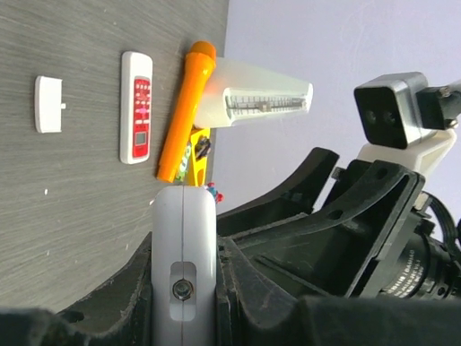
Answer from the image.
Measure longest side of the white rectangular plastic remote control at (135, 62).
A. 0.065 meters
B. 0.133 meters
B
